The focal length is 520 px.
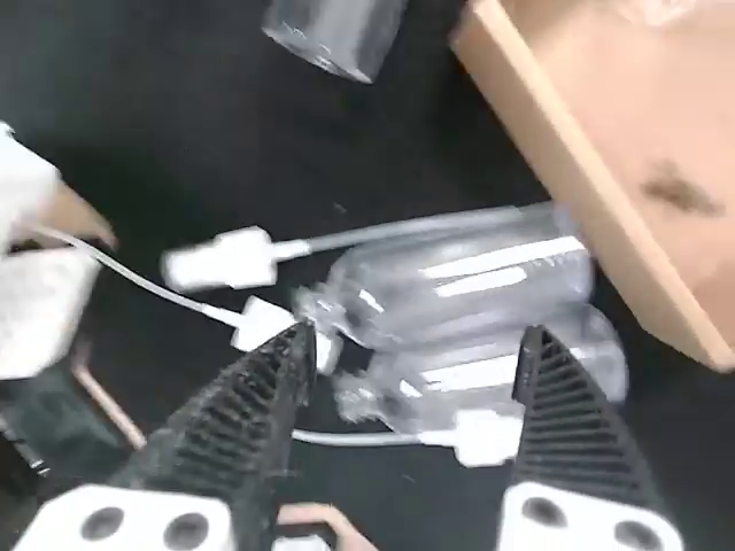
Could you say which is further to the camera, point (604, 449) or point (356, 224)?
point (356, 224)

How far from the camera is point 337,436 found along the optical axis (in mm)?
244

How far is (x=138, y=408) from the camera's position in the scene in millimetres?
243

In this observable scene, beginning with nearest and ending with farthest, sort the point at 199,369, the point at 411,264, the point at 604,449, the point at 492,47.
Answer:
the point at 604,449 < the point at 492,47 < the point at 411,264 < the point at 199,369

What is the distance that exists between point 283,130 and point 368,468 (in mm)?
159

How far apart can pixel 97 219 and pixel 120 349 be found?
5.9cm

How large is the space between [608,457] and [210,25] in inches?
8.19

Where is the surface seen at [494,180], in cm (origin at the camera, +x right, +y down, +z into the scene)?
(5.7, -3.7, 22.2)

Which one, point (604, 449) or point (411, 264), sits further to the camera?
point (411, 264)

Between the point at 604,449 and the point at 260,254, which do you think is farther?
the point at 260,254

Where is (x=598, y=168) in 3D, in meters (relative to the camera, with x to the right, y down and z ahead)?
(0.075, -0.032, 0.165)

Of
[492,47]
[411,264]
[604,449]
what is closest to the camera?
[604,449]

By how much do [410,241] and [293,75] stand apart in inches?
3.33

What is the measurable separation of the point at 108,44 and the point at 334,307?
5.60 inches

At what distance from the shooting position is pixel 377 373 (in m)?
0.22

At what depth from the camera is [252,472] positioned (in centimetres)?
8.7

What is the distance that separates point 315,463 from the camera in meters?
0.25

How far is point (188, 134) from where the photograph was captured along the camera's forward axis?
22.1 cm

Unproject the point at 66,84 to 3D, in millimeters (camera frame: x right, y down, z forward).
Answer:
(-122, -77, 217)

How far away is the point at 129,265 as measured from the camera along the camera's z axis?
23.1cm

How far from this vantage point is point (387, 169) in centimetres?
22.2

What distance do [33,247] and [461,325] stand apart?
0.19m

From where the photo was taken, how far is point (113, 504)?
76 mm
